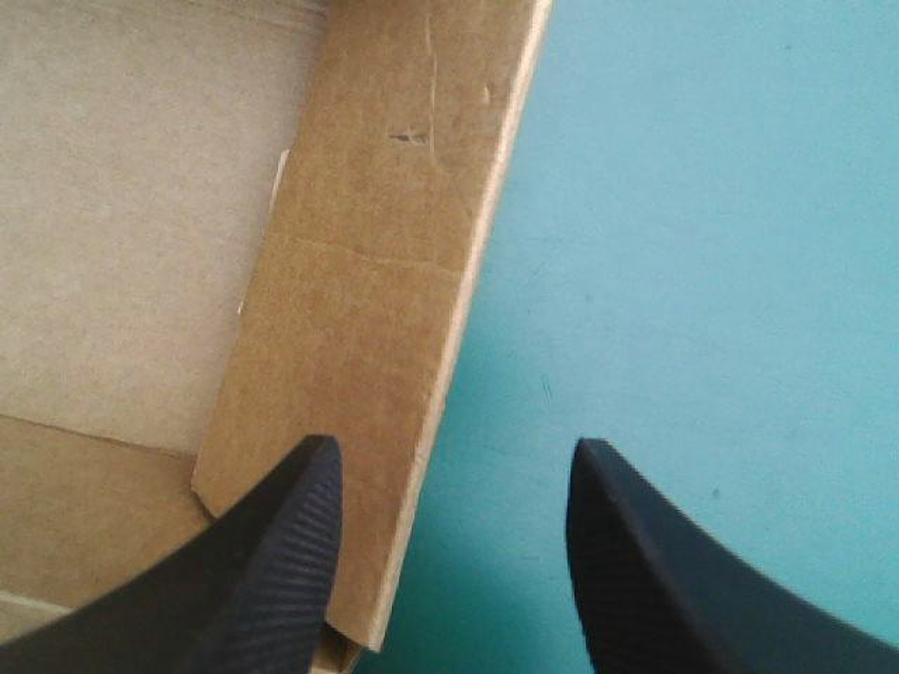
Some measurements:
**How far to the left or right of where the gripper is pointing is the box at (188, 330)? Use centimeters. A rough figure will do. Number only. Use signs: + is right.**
-10

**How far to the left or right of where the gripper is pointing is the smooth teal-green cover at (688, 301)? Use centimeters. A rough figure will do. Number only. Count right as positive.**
9

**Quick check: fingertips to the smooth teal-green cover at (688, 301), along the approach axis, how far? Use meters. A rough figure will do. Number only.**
0.14

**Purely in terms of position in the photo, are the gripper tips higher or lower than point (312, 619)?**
higher

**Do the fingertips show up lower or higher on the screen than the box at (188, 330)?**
lower

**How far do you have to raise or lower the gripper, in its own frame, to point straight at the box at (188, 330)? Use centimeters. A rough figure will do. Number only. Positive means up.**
-3

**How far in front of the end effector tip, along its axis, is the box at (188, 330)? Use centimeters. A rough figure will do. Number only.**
13

